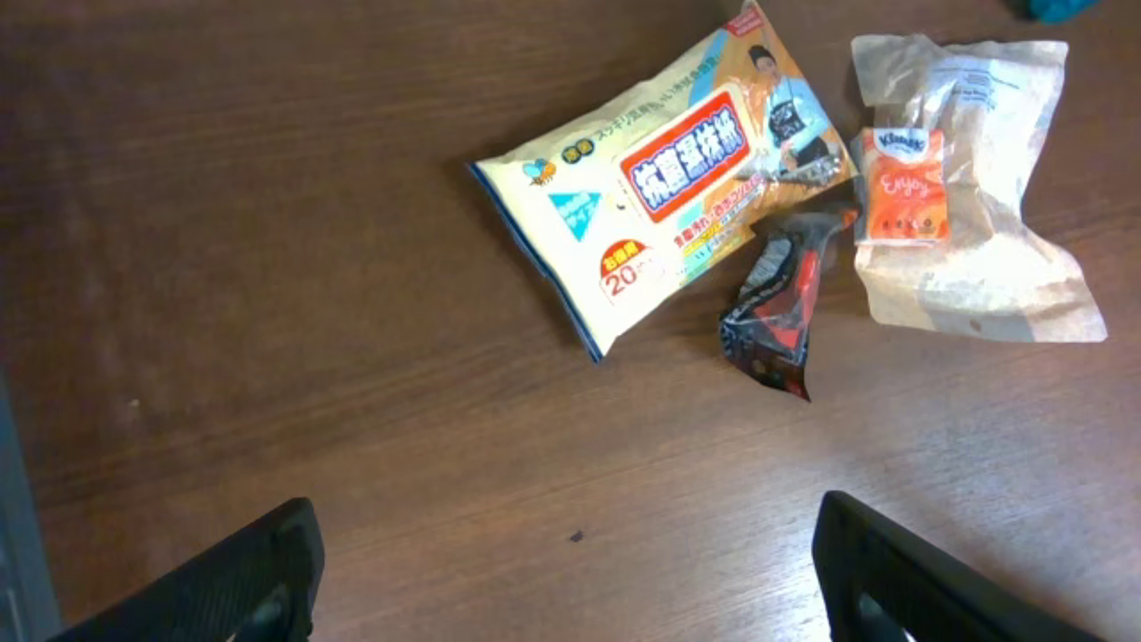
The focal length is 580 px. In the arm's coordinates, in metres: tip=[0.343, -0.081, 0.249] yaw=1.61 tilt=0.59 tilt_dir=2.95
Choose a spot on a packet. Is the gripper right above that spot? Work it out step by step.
Packet: pixel (632, 195)
Going straight down, the gripper lands at: (502, 428)
Offset right in the image ≈ 0.069 m
Offset up in the image ≈ 0.136 m
Image right, in the arm's axes = (cos(yaw), sin(yaw)) = (cos(1.61), sin(1.61)) = (-0.039, 0.999)
Image up, in the arm's axes = (-sin(yaw), cos(yaw)) = (-0.999, -0.039)
Move = offset right · image right + offset up · image up = 0.069 · (-0.039, 0.999) + 0.136 · (-0.999, -0.039) = (-0.139, 0.064) m
Goal = tip + move = (0.343, -0.081) + (-0.139, 0.064) = (0.204, -0.017) m
Length of the move = √((-0.139)² + 0.064²) = 0.153 m
Lined up (within 0.02 m)? 0.153 ≥ 0.02, so no
